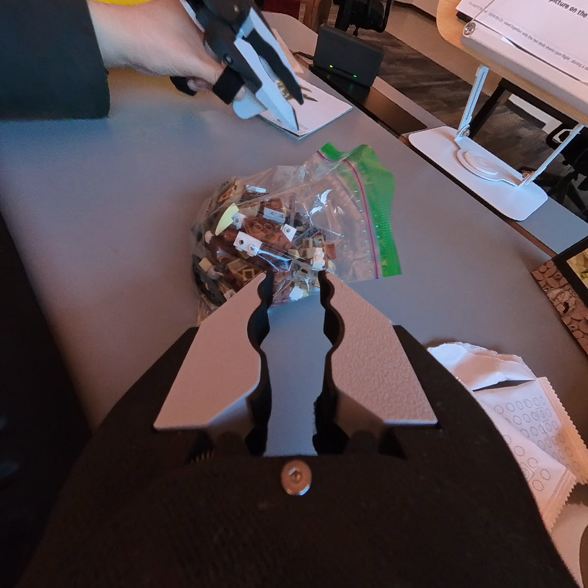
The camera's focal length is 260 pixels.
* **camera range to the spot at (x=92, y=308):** 182 millimeters
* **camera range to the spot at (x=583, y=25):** 262 millimeters
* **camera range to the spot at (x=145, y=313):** 188 millimeters
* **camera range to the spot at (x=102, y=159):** 260 millimeters
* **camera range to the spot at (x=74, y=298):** 183 millimeters
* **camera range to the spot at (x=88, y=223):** 218 millimeters
